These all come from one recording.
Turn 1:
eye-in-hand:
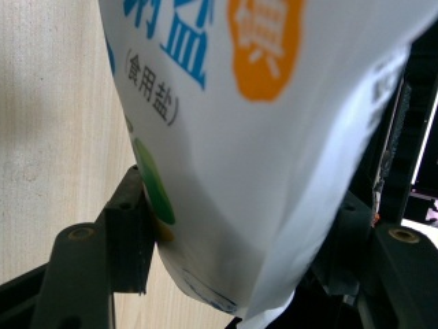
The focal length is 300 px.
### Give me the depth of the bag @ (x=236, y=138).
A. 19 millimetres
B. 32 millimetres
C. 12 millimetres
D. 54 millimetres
D.

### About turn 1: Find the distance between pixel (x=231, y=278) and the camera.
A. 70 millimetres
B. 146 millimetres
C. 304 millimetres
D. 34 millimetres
A.

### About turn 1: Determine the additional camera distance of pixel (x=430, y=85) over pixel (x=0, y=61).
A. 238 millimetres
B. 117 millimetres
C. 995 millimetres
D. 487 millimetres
C.

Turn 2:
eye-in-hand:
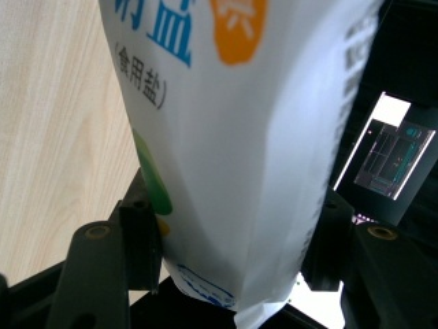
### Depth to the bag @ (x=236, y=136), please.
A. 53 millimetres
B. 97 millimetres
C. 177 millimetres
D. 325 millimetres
A.

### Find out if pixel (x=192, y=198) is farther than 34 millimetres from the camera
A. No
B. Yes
B.

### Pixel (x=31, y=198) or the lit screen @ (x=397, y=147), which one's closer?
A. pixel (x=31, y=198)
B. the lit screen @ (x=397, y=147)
A.

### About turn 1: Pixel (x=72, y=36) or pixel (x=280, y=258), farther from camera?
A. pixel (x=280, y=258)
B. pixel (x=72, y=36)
B.

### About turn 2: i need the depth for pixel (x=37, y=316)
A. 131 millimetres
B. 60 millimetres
B.

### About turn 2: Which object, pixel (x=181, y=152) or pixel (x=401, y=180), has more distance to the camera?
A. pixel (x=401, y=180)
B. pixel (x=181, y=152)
A.

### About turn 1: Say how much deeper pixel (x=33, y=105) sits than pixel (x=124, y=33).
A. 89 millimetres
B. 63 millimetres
A.

